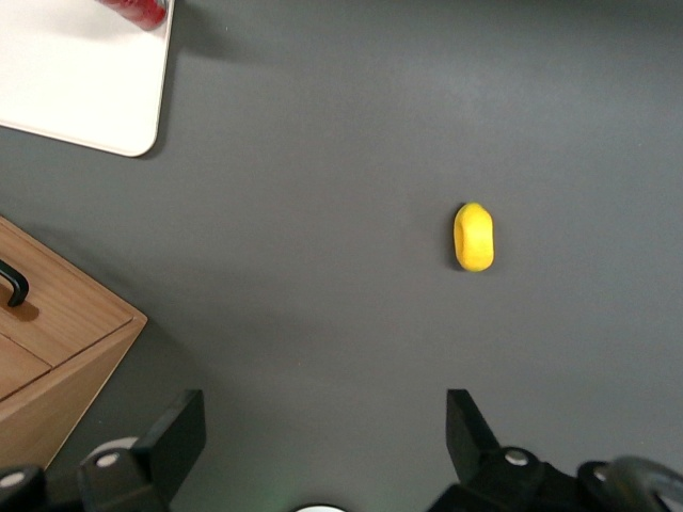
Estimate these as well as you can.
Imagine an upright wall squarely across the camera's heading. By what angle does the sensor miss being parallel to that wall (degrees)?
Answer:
77 deg.
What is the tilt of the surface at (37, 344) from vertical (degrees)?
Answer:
1 deg.
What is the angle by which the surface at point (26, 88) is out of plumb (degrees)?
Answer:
90 deg.
